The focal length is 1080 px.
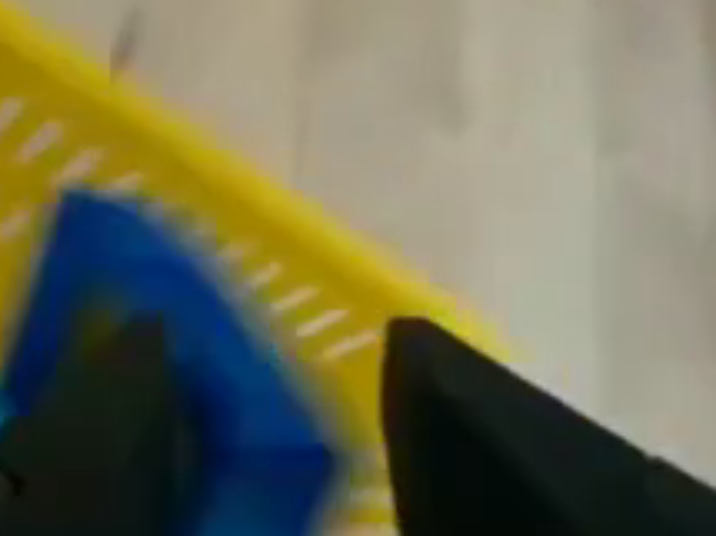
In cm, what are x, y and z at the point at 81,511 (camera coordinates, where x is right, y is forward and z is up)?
(-1.7, 6.5, -1.5)

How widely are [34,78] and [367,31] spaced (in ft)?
0.417

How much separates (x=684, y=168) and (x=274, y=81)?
13.9cm

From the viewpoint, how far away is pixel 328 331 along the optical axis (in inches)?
7.04

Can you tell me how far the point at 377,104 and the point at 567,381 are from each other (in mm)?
81

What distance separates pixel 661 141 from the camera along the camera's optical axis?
1.044ft

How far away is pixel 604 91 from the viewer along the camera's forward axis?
0.307 metres

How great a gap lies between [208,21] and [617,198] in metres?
0.128

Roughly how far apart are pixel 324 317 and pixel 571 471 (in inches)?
4.03

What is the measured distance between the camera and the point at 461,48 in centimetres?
27.6

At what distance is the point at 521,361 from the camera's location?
26.6 cm

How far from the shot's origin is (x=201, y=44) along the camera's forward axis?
0.745 ft

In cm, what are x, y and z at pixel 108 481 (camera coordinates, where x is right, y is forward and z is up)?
(-1.6, 6.9, -1.4)

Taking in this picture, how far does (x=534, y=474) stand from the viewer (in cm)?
7.6

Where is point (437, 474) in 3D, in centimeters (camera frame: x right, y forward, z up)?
(0.6, 8.9, -1.6)

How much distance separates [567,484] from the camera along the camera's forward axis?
7.5cm

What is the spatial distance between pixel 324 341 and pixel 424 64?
10.8 cm

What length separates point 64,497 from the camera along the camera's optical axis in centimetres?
6.7
